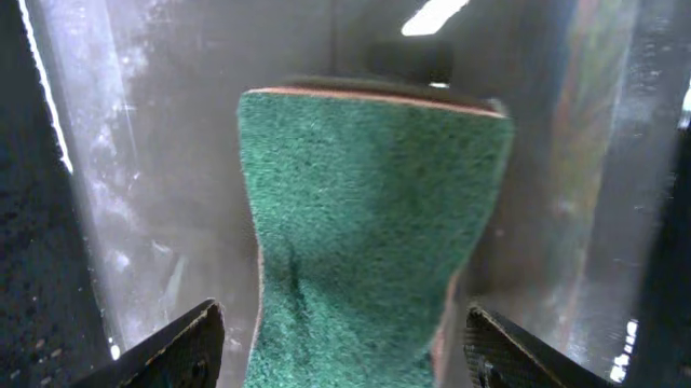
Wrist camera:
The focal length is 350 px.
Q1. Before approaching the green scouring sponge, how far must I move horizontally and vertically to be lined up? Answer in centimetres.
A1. 0.7 to the right, 3.5 up

